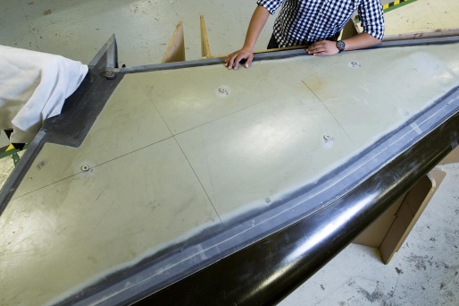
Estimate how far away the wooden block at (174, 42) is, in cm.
214.2
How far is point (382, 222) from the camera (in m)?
2.100
